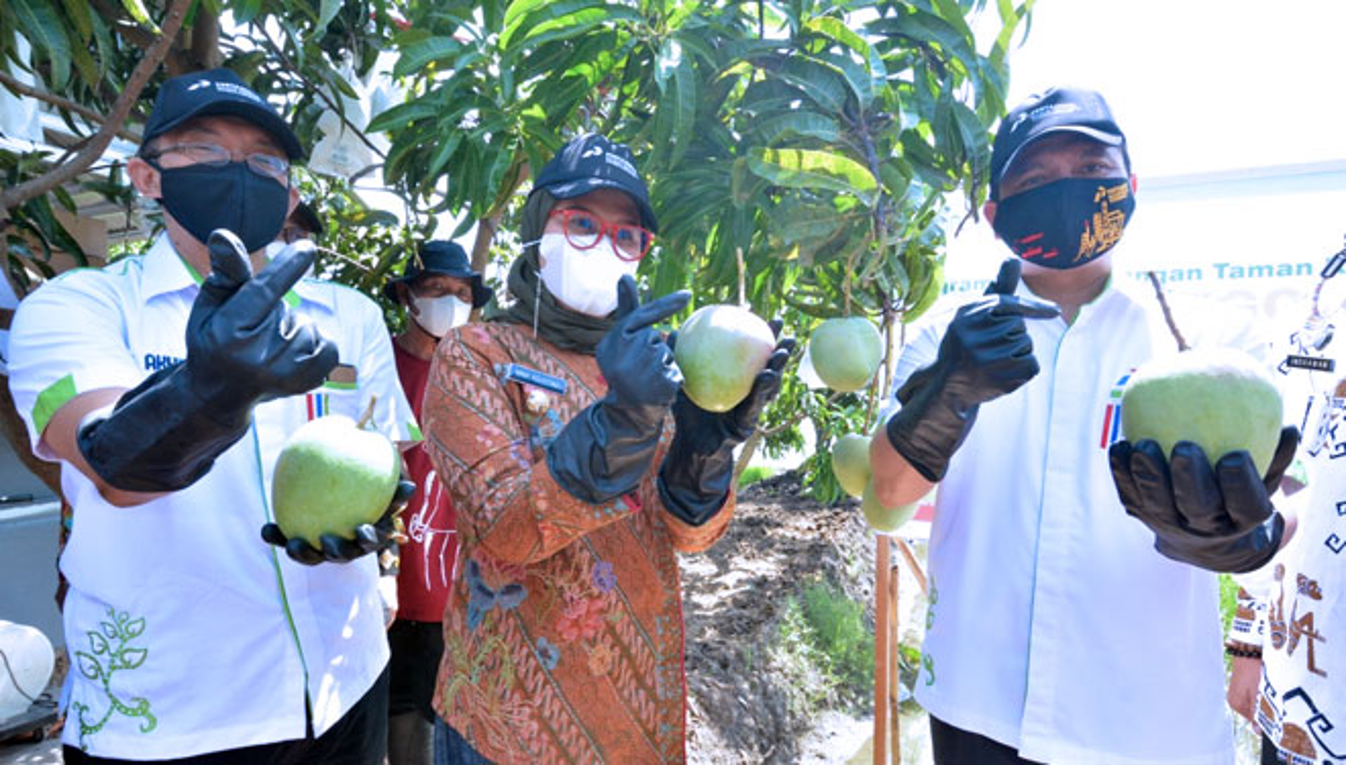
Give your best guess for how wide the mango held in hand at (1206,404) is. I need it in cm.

14.4

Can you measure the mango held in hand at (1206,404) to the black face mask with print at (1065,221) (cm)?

26.3

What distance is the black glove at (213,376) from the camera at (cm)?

80.6

